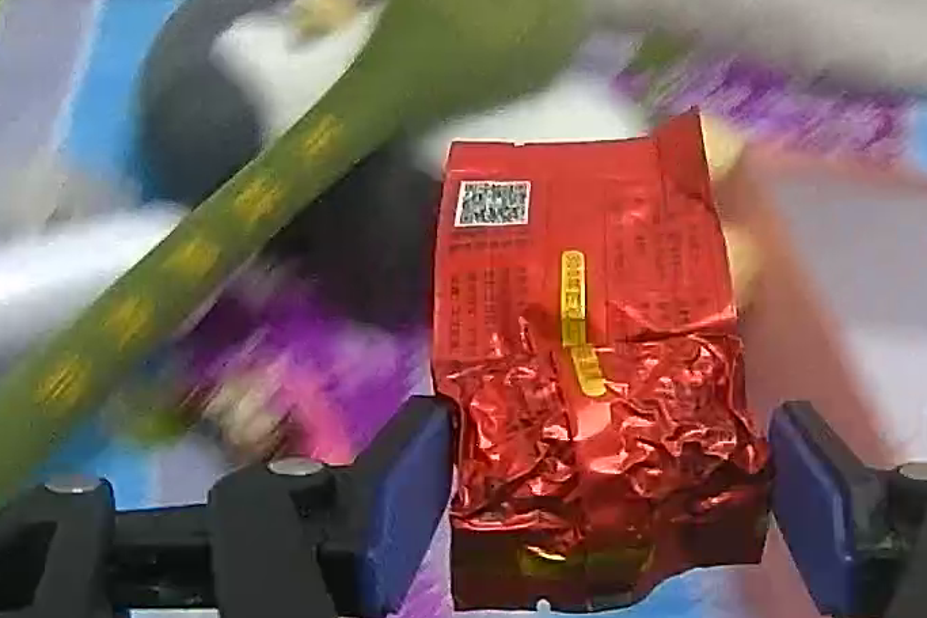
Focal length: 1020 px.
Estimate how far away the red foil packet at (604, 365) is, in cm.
16.6
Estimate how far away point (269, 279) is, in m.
0.482
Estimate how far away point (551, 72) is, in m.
0.507
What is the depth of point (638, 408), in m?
0.155
